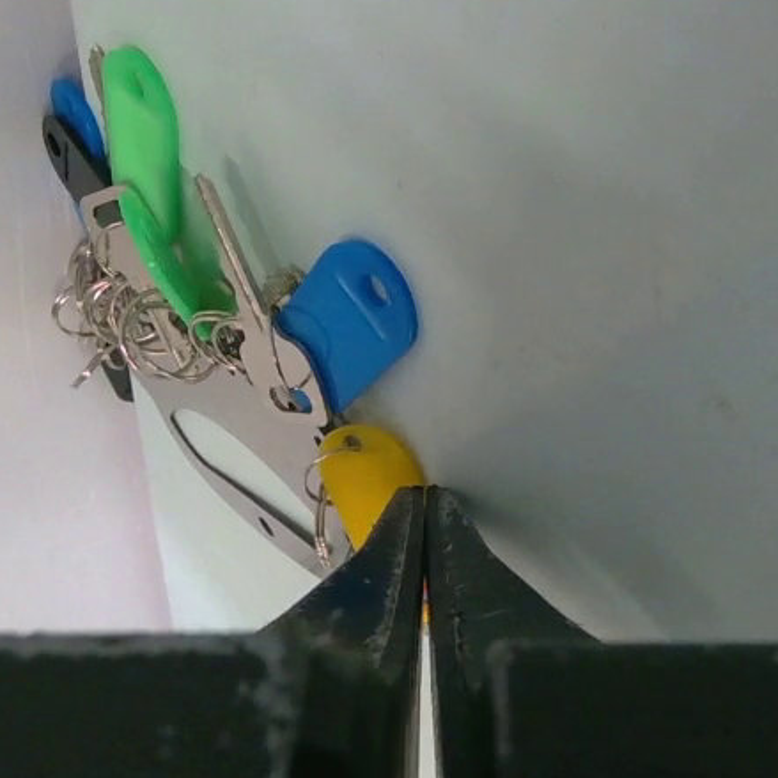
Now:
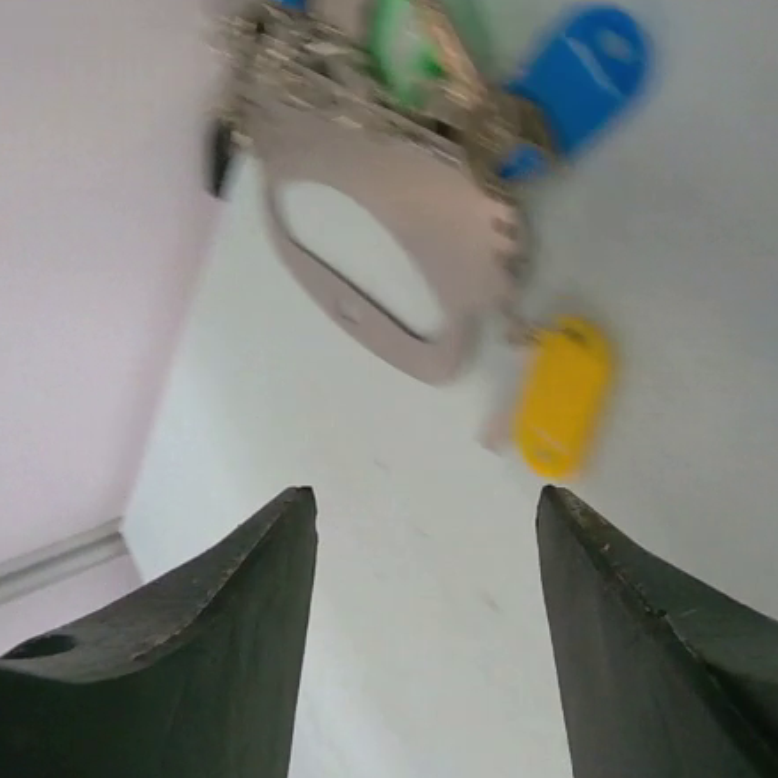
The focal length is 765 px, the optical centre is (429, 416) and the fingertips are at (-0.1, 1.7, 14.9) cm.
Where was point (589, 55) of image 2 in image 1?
[362, 299]
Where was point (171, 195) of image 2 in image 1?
[92, 401]
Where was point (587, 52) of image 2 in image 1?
[360, 296]
